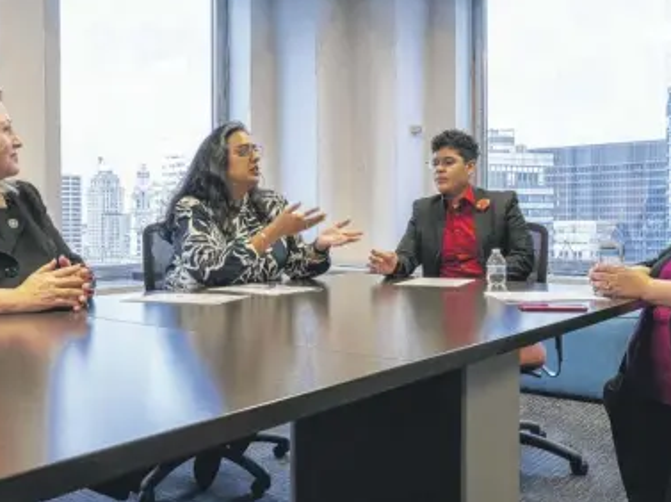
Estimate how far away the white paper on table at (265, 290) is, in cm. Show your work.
Opposite edges: (208, 289), (321, 289)
Actual size across the view ≈ 34.8 cm
Size in pixels = 321 - 208 = 113 px
Focal length ≈ 690 px
Distance from the camera = focal length * actual size / size in pixels = 690 * 34.8 / 113 = 212.5 cm
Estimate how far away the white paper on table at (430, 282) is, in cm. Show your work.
Opposite edges: (398, 281), (471, 283)
Actual size across the view ≈ 24.7 cm
Size in pixels = sqrt((471 - 398)^2 + (283 - 281)^2) = 73 px
Distance from the camera = focal length * actual size / size in pixels = 690 * 24.7 / 73 = 233.5 cm
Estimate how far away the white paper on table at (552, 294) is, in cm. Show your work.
Opposite edges: (485, 294), (595, 292)
Actual size across the view ≈ 30.3 cm
Size in pixels = sqrt((595 - 485)^2 + (294 - 292)^2) = 110 px
Distance from the camera = focal length * actual size / size in pixels = 690 * 30.3 / 110 = 190.1 cm
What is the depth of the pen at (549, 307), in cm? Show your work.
Opposite edges: (518, 306), (588, 308)
Actual size across the view ≈ 16.7 cm
Size in pixels = sqrt((588 - 518)^2 + (308 - 306)^2) = 70 px
Distance from the camera = focal length * actual size / size in pixels = 690 * 16.7 / 70 = 164.6 cm
